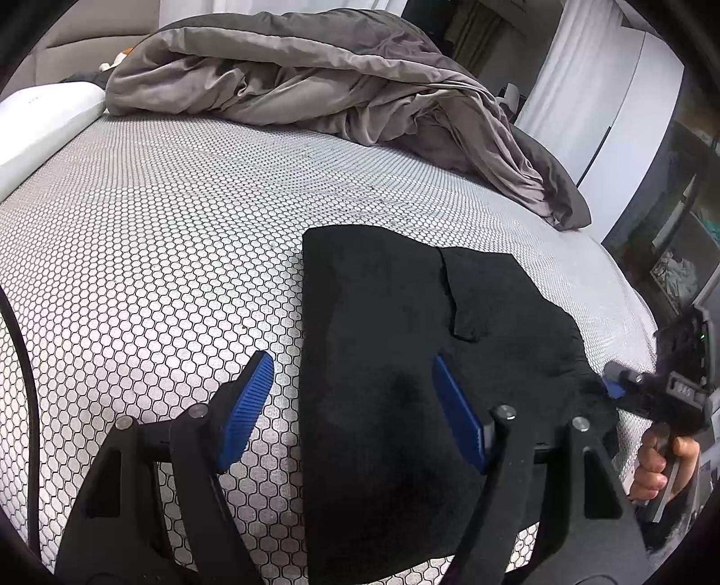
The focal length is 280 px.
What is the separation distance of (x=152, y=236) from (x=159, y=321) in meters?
0.10

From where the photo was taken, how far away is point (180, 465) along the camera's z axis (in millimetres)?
49

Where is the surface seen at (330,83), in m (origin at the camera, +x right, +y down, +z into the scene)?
(-0.045, -0.390, 0.432)

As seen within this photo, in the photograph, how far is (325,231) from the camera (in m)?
0.23

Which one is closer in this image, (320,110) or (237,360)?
(237,360)

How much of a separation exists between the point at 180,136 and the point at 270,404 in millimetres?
465

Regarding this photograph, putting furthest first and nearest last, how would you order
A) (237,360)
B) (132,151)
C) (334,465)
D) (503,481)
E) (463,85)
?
(463,85)
(132,151)
(237,360)
(334,465)
(503,481)

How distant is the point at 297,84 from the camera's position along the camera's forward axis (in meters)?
0.41

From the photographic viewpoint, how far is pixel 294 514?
10.9cm

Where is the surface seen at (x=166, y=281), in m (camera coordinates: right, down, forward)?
(-0.146, -0.005, 0.182)

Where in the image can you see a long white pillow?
[41, 122]

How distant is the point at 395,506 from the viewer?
9.9 cm

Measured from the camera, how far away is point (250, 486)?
112mm

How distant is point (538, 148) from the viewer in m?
0.71

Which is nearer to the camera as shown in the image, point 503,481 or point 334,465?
point 503,481

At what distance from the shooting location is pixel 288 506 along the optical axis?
0.11 meters

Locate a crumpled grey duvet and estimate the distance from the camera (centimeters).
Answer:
[338,90], 44.8 centimeters

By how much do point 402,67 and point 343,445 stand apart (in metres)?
0.61

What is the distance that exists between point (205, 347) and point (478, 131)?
2.297 feet
